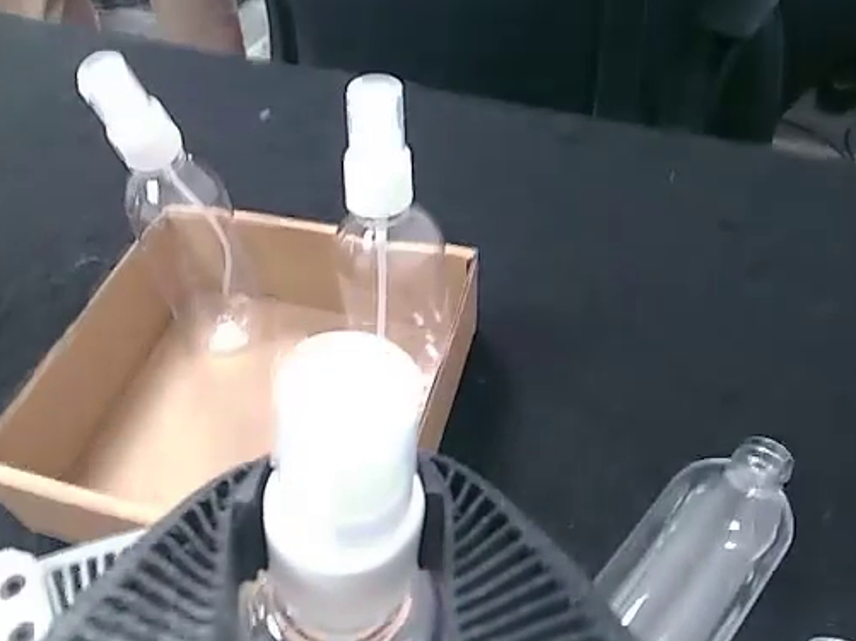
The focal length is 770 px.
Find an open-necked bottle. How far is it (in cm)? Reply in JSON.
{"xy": [706, 539], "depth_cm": 25.0}
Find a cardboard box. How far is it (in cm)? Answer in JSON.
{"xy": [48, 453], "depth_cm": 30.7}
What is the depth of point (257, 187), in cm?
40.4
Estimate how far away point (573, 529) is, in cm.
28.1
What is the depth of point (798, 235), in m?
0.342
